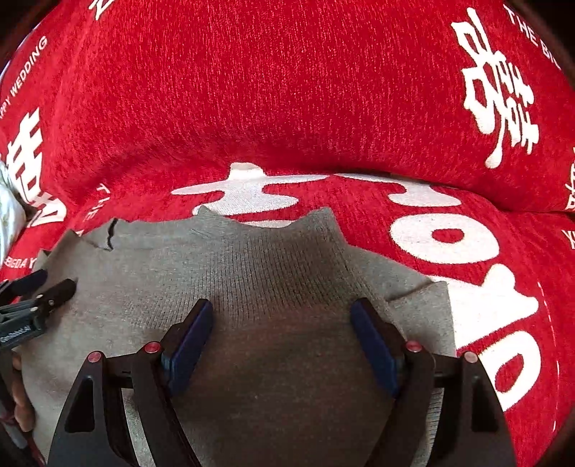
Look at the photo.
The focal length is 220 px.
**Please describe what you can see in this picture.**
A rumpled dark grey piece of knitted clothing lies on what looks like a sofa covered in red fabric with white lettering and shapes. Black gripper fingers reach in from the bottom of the picture, and part of another black device shows at the left edge.

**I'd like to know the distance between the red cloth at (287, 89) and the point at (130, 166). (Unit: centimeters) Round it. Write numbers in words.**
Twenty-one centimetres

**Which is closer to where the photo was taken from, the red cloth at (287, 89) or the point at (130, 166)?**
The red cloth at (287, 89)

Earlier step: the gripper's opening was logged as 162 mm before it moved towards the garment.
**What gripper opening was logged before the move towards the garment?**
The logged gripper opening was 162 mm.

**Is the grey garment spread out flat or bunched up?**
It is loosely bunched up, with folds and creases across it.

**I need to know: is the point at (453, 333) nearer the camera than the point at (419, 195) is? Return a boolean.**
True

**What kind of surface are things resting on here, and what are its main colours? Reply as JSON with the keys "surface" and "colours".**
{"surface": "fabric-covered seat, like a sofa", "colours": ["red", "white"]}

